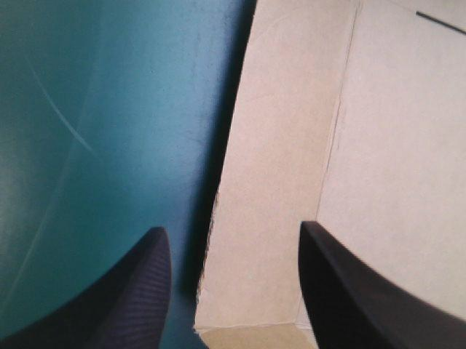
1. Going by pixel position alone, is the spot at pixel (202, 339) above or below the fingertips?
Below.
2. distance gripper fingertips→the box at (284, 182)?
179mm.
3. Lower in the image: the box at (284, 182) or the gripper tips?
The gripper tips.
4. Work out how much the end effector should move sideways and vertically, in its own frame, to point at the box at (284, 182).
Right: 44mm and down: 52mm.
